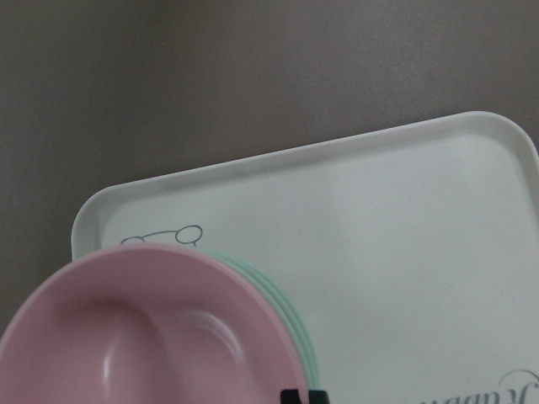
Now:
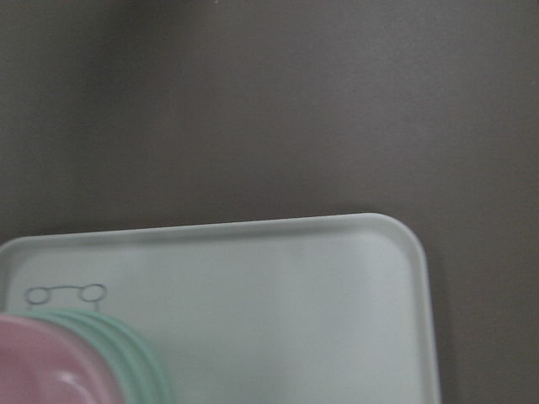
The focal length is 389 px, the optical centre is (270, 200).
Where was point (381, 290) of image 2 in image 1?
[491, 189]
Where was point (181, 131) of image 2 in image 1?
[252, 62]
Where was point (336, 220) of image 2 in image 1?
[432, 126]
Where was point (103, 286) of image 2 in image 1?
[198, 226]
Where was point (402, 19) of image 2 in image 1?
out of view
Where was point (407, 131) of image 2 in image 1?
[490, 28]
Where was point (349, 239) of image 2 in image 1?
[449, 143]
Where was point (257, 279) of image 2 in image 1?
[358, 197]
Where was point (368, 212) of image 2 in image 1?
[463, 114]
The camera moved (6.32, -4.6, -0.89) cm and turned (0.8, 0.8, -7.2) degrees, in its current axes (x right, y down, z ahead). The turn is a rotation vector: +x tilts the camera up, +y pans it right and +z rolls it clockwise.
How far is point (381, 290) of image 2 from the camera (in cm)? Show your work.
Same point in image 1: (491, 189)
Lens distortion: small
Without the rotation = (491, 189) rotated by (-0.8, -0.8, 7.2) degrees = (483, 222)
Shift in x = 483 - 381 = 102 px
Pixels from centre = 483 - 270 = 213 px
Depth = (focal length * move right - pixels from centre * move ahead) / shift = (389 * 6.32 - 213 * (-0.89)) / 102 = (2458.48 - (-189.57)) / 102 = 2648.05 / 102 = 26.0 cm
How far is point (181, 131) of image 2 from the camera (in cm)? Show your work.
Same point in image 1: (252, 62)
Lens distortion: small
Without the rotation = (252, 62) rotated by (-0.8, -0.8, 7.2) degrees = (264, 67)
Shift in x = 264 - 181 = 83 px
Pixels from centre = 264 - 270 = -6 px
Depth = (focal length * move right - pixels from centre * move ahead) / shift = (389 * 6.32 - (-6) * (-0.89)) / 83 = (2458.48 - 5.34) / 83 = 2453.14 / 83 = 29.6 cm
